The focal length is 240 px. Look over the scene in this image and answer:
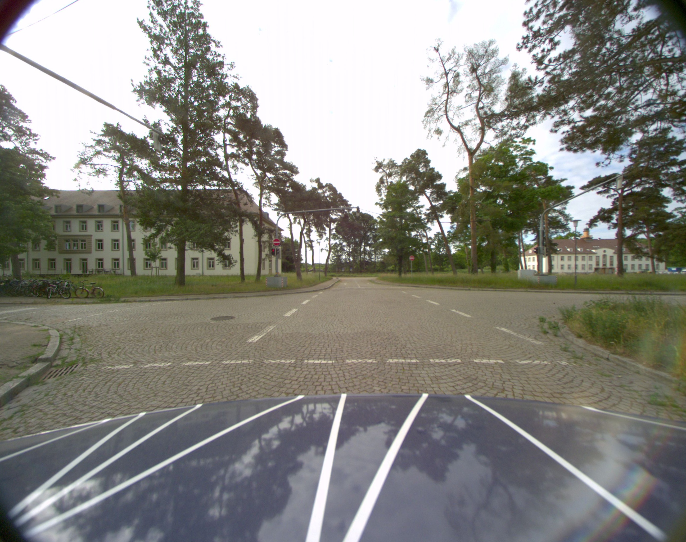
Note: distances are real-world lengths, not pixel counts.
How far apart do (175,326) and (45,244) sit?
6273 cm

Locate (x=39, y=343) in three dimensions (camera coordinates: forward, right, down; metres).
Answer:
(5.82, -7.38, 1.67)

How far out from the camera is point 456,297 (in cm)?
1500

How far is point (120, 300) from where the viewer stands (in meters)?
13.0

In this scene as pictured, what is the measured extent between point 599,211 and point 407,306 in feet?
108

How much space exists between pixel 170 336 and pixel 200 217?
50.5 feet

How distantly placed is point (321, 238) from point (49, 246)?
5060cm

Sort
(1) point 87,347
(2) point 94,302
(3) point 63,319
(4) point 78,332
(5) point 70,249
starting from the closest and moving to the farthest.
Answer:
(1) point 87,347 < (4) point 78,332 < (3) point 63,319 < (2) point 94,302 < (5) point 70,249

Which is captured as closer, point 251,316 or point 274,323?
point 274,323

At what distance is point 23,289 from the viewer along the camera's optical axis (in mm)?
14918

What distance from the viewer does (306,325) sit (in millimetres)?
7364

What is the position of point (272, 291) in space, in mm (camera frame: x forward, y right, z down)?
(18554, -5500, 1381)

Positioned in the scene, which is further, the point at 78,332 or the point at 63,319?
the point at 63,319

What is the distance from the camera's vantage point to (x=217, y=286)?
2219 centimetres

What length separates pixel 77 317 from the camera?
30.1 feet

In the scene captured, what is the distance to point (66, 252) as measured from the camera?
4438 cm

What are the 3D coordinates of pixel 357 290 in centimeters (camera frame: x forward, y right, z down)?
(2046, 117, 143)

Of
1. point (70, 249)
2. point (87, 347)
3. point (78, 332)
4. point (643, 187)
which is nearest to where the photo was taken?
point (87, 347)

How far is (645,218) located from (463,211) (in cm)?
1612

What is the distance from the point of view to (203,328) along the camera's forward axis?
731 centimetres

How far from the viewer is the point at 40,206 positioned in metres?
18.8

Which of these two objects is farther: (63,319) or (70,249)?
(70,249)

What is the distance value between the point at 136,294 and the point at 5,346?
10796 millimetres
